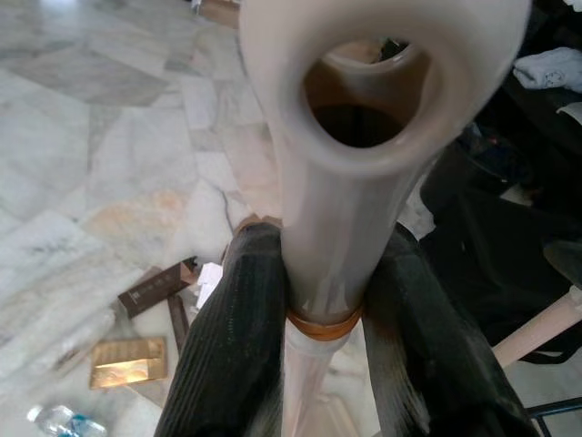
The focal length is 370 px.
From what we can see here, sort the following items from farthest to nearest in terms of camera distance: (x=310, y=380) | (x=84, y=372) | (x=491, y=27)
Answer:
(x=84, y=372) > (x=310, y=380) > (x=491, y=27)

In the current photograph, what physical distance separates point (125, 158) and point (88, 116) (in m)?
0.221

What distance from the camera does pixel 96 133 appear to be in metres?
1.142

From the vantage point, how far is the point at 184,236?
990mm

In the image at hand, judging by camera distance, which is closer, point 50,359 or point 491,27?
point 491,27

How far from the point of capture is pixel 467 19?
61 millimetres

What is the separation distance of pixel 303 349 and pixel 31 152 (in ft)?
3.940

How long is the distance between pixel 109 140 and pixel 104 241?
382 millimetres

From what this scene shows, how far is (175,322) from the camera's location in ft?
2.706

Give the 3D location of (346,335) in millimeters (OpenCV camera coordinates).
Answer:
(14, 30, 95)

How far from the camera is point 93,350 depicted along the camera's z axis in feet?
2.475

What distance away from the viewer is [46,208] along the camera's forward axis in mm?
930

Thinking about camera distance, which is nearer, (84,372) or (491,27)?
(491,27)

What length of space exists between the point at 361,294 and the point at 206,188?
1080 millimetres

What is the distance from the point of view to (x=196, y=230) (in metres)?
1.012

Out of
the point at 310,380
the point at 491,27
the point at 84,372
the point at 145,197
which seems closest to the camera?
the point at 491,27

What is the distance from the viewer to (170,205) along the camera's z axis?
1.044 meters

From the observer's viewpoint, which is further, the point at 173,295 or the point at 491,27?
the point at 173,295

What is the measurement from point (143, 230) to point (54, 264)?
0.688 feet

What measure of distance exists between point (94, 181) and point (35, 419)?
596 mm

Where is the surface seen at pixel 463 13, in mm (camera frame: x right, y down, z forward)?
(28, -34, 61)

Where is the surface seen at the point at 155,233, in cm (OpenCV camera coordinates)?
(-35.8, 3.8, 97.2)

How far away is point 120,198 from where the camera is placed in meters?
1.011
